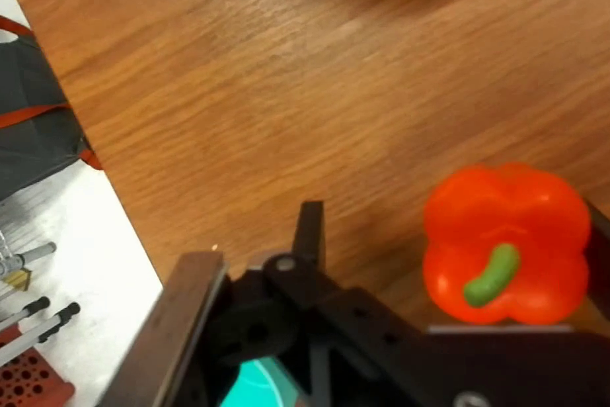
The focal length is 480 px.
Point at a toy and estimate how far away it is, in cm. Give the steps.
Location: (506, 216)
Opposite edges: (429, 242), (586, 244)
Apparent span = sqrt((586 - 429)^2 + (244 - 242)^2) = 157 px
True span ≈ 4.2 cm
Depth = focal length * true span / apparent span = 480 * 4.2 / 157 = 12.8 cm
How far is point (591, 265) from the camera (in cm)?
14.3
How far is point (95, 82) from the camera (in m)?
0.22
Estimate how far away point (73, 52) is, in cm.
21.8
